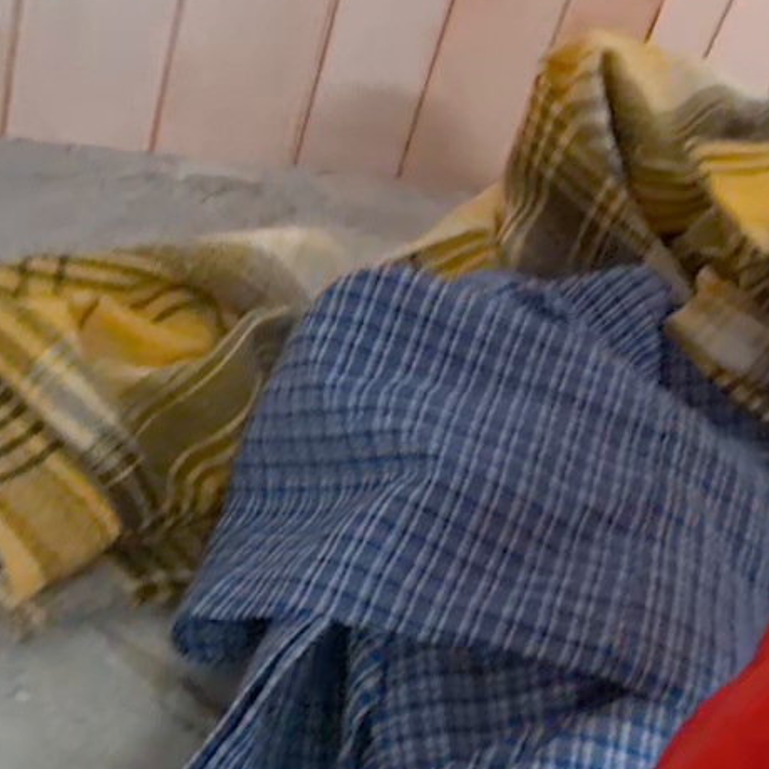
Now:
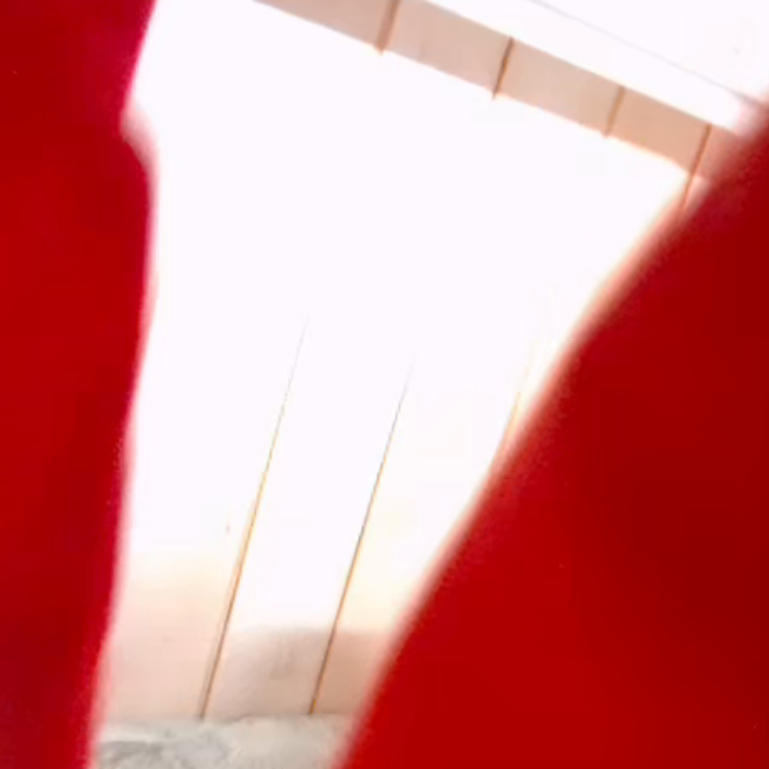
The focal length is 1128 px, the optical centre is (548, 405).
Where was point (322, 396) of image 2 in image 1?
out of view
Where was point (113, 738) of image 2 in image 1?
[216, 172]
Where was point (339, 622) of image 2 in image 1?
[428, 87]
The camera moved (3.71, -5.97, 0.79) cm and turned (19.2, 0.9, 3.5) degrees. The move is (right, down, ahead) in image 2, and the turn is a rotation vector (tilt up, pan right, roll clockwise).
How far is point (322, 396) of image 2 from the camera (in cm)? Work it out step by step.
Match in image 1: out of view, so can't triangulate
Estimated depth ≈ 58.2 cm
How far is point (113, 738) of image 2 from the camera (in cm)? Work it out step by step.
Match in image 1: (216, 172)
Lens distortion: small, but non-square pixels can throw off triangulation
Estimated depth ≈ 54.4 cm
